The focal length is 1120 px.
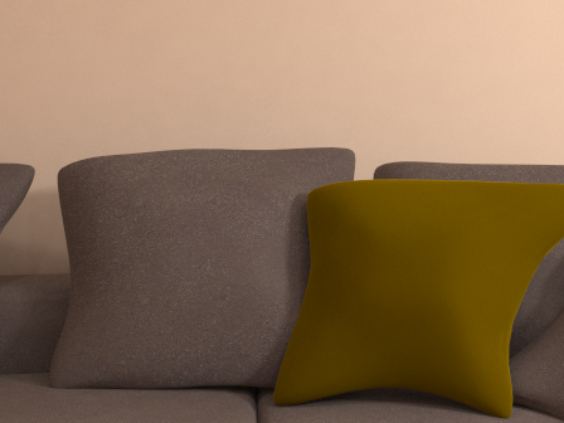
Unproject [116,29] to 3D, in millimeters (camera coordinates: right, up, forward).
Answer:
(-481, 525, 3269)

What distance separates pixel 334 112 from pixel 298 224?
66 centimetres

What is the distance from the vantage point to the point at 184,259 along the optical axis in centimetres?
267

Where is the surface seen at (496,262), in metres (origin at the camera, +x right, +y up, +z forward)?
(0.46, -0.11, 2.45)

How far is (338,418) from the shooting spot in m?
2.44

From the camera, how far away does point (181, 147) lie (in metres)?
3.33

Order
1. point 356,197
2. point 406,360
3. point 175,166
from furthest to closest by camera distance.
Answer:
point 175,166 → point 356,197 → point 406,360

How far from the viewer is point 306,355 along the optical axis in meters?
2.54

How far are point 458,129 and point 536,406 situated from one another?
116 cm

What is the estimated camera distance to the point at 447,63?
10.9ft

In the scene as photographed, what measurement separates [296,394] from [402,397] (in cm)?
24

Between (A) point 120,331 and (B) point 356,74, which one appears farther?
(B) point 356,74

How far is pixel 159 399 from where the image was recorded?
2595 mm

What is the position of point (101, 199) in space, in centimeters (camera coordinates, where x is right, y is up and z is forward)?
(-45, 3, 278)

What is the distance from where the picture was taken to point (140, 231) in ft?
8.92

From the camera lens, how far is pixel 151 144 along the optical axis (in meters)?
3.32

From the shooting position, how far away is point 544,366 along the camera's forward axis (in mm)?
2410

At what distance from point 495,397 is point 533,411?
0.33 feet

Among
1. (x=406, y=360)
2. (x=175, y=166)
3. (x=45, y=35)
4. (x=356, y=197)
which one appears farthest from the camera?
(x=45, y=35)

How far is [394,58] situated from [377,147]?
26 cm

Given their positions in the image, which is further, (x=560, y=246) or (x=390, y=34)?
(x=390, y=34)

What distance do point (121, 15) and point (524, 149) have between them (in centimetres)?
124

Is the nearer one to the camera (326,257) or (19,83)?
(326,257)
